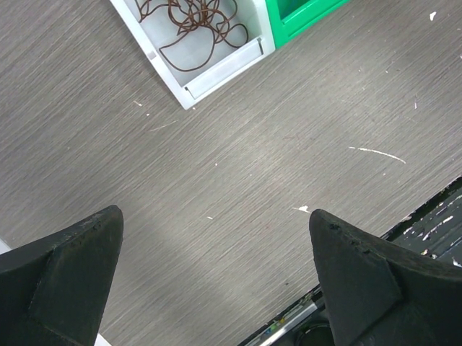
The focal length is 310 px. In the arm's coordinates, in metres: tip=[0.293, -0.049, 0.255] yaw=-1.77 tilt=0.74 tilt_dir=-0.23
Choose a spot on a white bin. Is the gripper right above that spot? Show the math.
White bin: at (193, 84)
Spot straight below the gripper: (211, 164)
Error right in the picture ≈ -0.020 m
Error up in the picture ≈ 0.089 m
Picture right, in the arm's axes = (cos(yaw), sin(yaw)) = (cos(-1.77), sin(-1.77)) = (-0.198, -0.980)
Picture up, in the arm's axes = (-sin(yaw), cos(yaw)) = (0.980, -0.198)
Move = error right × picture right + error up × picture up = -0.020 × (-0.198, -0.980) + 0.089 × (0.980, -0.198) = (0.091, 0.002) m
New position = tip + move = (0.293, -0.049) + (0.091, 0.002) = (0.384, -0.047) m
Distance to move = √(0.091² + 0.002²) = 0.091 m
Lined up (within 0.02 m)? 0.091 ≥ 0.02, so no
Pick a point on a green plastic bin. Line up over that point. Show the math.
Green plastic bin: at (295, 14)
Spot straight below the gripper: (211, 164)
Error right in the picture ≈ 0.086 m
Error up in the picture ≈ 0.160 m
Picture right, in the arm's axes = (cos(yaw), sin(yaw)) = (cos(-1.77), sin(-1.77)) = (-0.198, -0.980)
Picture up, in the arm's axes = (-sin(yaw), cos(yaw)) = (0.980, -0.198)
Move = error right × picture right + error up × picture up = 0.086 × (-0.198, -0.980) + 0.160 × (0.980, -0.198) = (0.140, -0.116) m
New position = tip + move = (0.293, -0.049) + (0.140, -0.116) = (0.433, -0.165) m
Distance to move = √(0.140² + (-0.116)²) = 0.182 m
Already lined up (within 0.02 m)? 0.182 ≥ 0.02, so no
